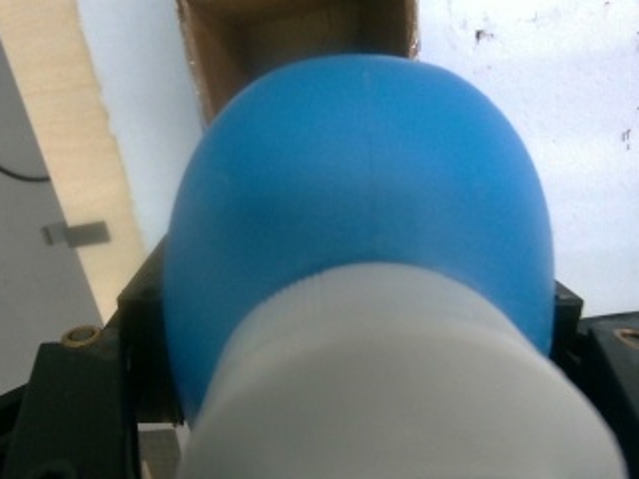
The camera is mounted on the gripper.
How far is pixel (x=340, y=204) from me, looking through this camera in cm? Number only. -> 7.9
Out of pixel (x=618, y=116) and the white cap seen at (x=390, y=390), which one is the farther away? -> pixel (x=618, y=116)
What's the distance from my viewpoint to pixel (x=136, y=356) in cm? Number only. -> 9.3
What's the distance to the bottle seen at (x=360, y=180) from the camera position in cm? Number only. -> 8.0
What is the true 3D distance from pixel (x=544, y=174) to the bottle seen at (x=360, y=180) in cm? Number only. -> 34.5
Work out which of pixel (x=544, y=174) and pixel (x=288, y=190) is closer to the camera. -> pixel (x=288, y=190)
What is the depth value of pixel (x=302, y=274) in cm? Number only. -> 7.8
Judging from the image, how far is the white cap seen at (x=390, y=390) from pixel (x=288, y=190) in cm? Number only. -> 4.1
